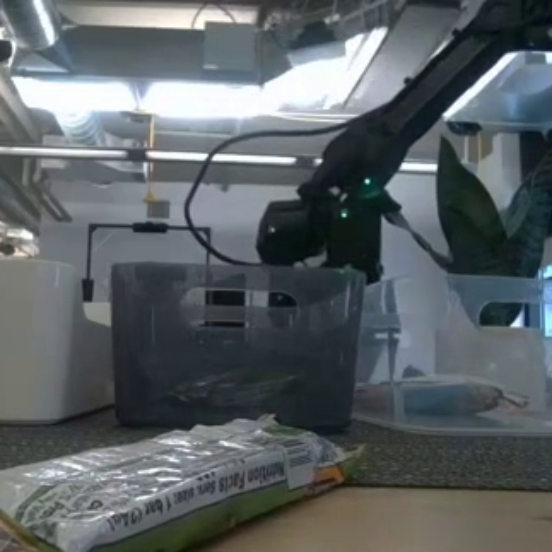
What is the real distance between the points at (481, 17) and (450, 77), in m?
0.06
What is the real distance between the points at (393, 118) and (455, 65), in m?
0.07
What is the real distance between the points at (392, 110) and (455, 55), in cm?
7.3
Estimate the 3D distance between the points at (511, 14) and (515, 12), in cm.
0.3
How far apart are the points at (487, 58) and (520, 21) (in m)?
0.04
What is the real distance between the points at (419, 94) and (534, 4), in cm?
11.4
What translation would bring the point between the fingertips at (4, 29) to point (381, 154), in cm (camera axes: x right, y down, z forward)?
31.9, 3.4, 18.6
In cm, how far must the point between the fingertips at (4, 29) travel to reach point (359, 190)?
37.4
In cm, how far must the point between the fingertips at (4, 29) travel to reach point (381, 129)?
37.9
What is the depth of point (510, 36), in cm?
51.8
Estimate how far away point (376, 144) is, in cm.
57.1
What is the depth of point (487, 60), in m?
0.54
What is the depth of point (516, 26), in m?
0.50
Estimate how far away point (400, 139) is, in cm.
56.8
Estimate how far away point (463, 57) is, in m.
0.54
